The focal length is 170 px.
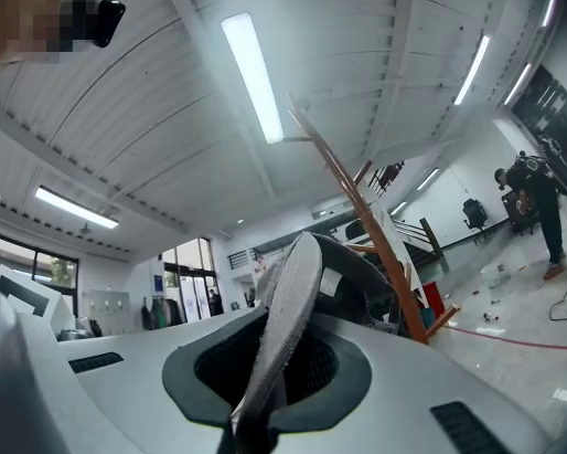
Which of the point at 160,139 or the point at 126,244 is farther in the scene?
the point at 126,244

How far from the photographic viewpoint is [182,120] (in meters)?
1.263

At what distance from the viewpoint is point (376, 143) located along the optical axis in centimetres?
225.4

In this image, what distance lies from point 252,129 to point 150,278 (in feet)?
13.812

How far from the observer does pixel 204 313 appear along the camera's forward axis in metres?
5.392

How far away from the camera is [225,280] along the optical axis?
625.4cm

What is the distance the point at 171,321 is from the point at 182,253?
9.411ft

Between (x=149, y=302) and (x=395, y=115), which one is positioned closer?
(x=395, y=115)

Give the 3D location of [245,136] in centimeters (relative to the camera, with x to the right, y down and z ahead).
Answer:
(-37.0, -90.9, 152.3)

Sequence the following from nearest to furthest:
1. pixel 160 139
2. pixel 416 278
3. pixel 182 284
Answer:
1. pixel 160 139
2. pixel 416 278
3. pixel 182 284

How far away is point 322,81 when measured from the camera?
1.355 metres

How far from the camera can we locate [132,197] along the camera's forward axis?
5.819ft

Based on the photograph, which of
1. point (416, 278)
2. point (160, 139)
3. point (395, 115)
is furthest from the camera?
point (395, 115)

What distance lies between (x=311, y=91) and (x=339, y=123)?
0.661m

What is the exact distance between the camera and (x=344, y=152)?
8.317 ft

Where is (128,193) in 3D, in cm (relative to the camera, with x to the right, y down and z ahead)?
(-207.2, -45.7, 169.7)

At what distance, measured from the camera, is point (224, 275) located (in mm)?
6220

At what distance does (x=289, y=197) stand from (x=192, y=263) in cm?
499.9

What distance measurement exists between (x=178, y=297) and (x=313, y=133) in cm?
580.0

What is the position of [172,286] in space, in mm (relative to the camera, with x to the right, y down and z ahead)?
(-3436, 1871, 4394)

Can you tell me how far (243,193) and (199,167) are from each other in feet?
3.072

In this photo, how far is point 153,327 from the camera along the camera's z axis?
8.680ft

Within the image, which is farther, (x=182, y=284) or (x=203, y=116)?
(x=182, y=284)
